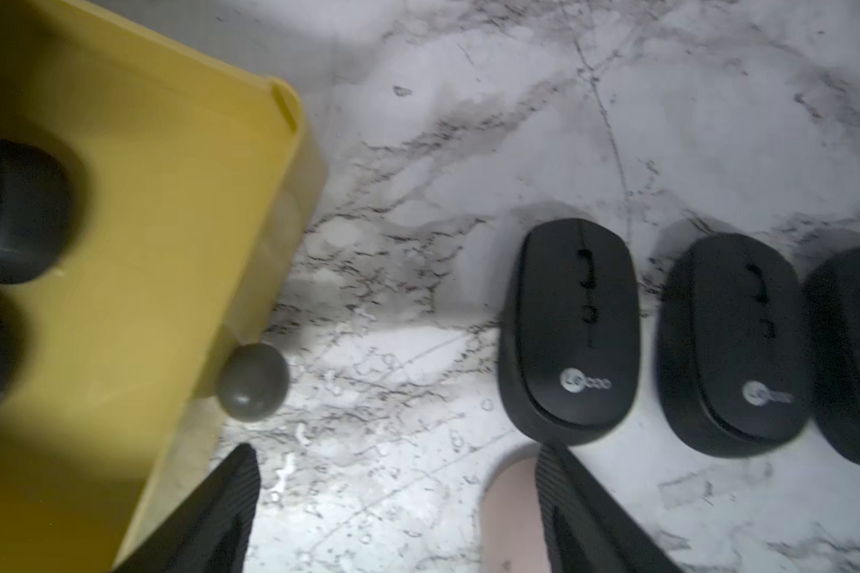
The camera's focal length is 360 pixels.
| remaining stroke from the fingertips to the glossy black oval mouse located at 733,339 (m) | 0.070 |
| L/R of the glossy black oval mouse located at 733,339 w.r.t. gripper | right |
